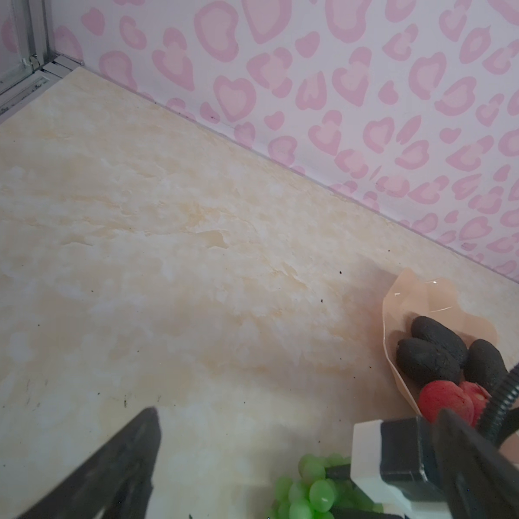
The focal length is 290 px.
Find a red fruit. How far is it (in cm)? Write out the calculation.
Position in the image: (441, 395)
Opposite edges: (417, 401), (472, 402)
Apparent span = sqrt((472 - 417)^2 + (402 - 401)^2) = 55 px
Physical span ≈ 6.3 cm
Depth = focal length * physical span / apparent span = 290 * 6.3 / 55 = 33.2 cm
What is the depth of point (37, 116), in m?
0.368
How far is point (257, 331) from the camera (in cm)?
34.7
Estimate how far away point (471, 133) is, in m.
0.542
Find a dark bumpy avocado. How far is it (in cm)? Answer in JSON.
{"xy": [427, 330], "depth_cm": 43.3}
